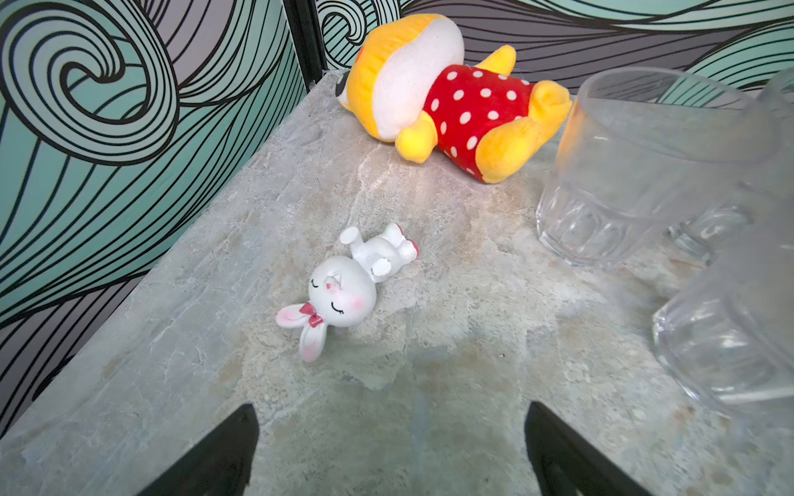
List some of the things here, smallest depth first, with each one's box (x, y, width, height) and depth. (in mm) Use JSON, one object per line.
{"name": "white bunny figurine", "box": [276, 223, 143, 139], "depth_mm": 155}
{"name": "yellow plush toy", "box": [336, 14, 235, 169], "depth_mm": 226}

